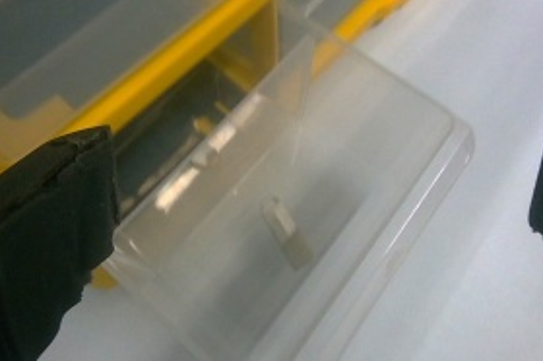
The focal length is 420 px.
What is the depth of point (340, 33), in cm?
27.1
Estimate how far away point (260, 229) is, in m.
0.236
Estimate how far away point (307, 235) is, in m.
0.235
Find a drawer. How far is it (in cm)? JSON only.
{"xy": [262, 241], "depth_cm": 23.3}
